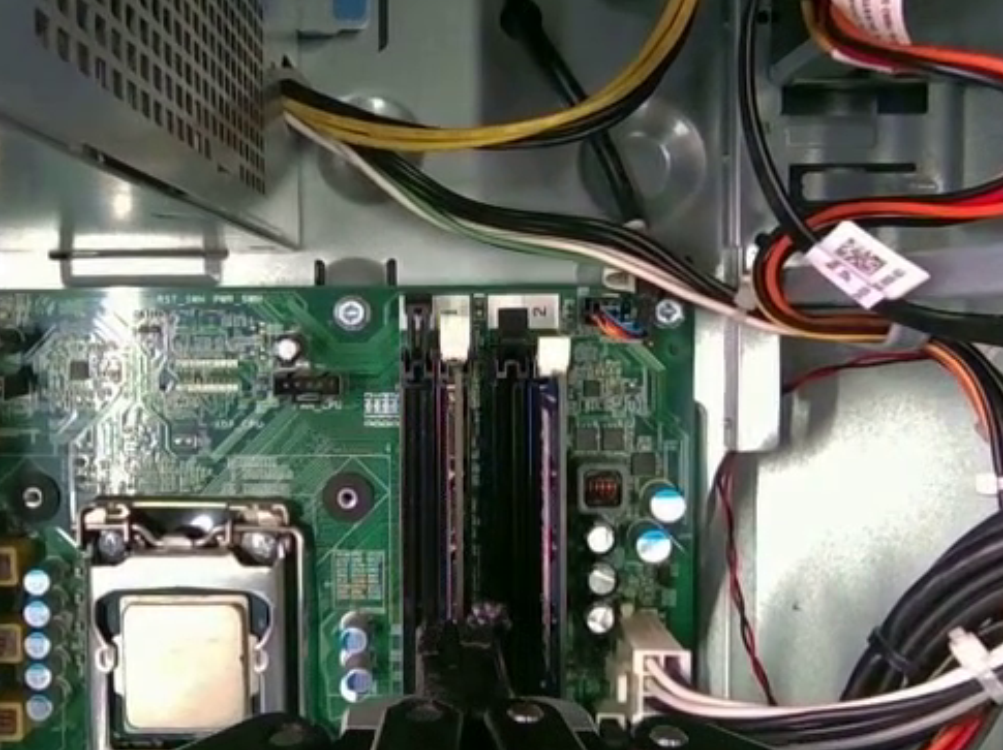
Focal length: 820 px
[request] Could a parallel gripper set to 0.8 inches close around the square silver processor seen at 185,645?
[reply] no
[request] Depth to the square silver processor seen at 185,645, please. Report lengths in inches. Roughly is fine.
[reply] The depth is 7 inches.
